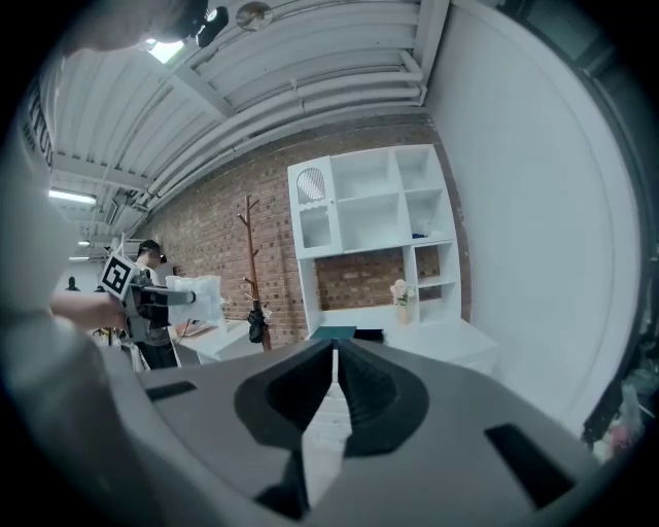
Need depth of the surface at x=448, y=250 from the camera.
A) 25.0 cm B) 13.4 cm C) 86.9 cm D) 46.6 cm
C
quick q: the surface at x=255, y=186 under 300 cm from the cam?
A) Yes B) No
A
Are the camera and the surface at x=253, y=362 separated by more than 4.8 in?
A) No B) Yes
A
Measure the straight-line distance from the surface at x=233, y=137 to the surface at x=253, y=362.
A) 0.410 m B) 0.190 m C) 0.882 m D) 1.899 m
D
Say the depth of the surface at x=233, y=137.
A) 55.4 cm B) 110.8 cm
B
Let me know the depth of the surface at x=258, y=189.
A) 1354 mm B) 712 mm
A
